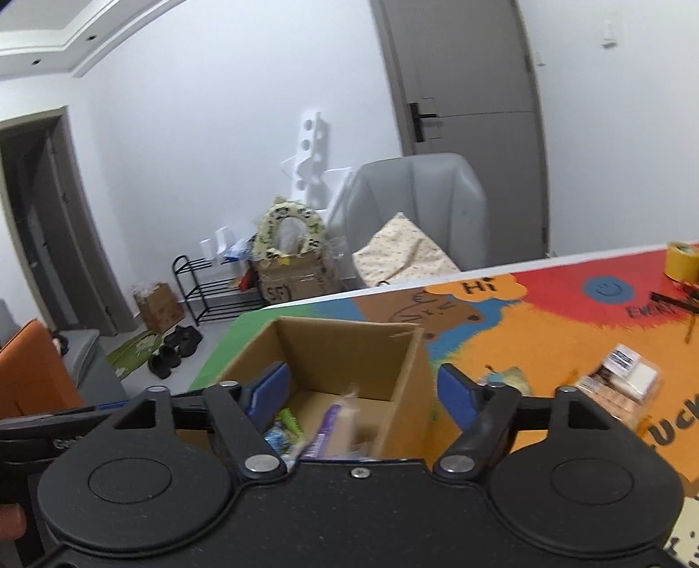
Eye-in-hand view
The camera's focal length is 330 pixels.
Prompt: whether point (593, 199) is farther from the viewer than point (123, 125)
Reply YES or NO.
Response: NO

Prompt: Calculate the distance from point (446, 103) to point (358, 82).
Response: 1.7 feet

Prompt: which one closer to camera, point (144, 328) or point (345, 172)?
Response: point (345, 172)

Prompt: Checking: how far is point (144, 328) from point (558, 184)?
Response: 10.5 feet

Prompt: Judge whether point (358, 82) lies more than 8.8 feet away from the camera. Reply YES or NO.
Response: NO

